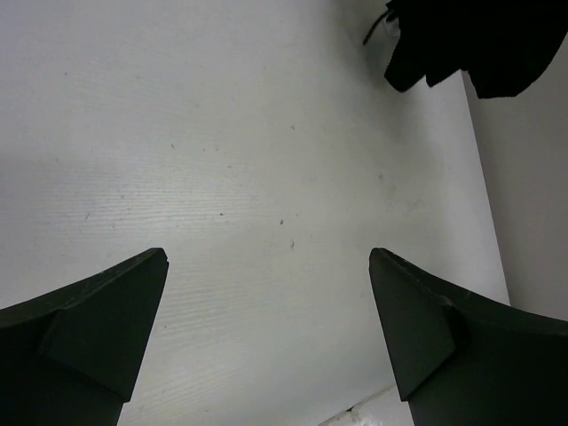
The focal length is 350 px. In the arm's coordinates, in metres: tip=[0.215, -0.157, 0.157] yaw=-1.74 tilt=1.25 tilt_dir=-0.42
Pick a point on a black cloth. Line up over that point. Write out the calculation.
Black cloth: at (503, 42)
Where the gripper would land: (158, 283)
Gap right in the picture ~ 0.311 m
Gap up in the picture ~ 0.274 m
Picture right, in the arm's axes = (cos(yaw), sin(yaw)) = (cos(-1.74), sin(-1.74)) = (-0.168, -0.986)
Picture up, in the arm's axes = (-sin(yaw), cos(yaw)) = (0.986, -0.168)
Move = gap right * picture right + gap up * picture up = 0.311 * (-0.168, -0.986) + 0.274 * (0.986, -0.168) = (0.218, -0.353) m
New position = tip + move = (0.215, -0.157) + (0.218, -0.353) = (0.433, -0.510) m
Distance to move = sqrt(0.218**2 + (-0.353)**2) = 0.415 m
Lined up already (within 0.02 m)? 0.415 >= 0.02, so no
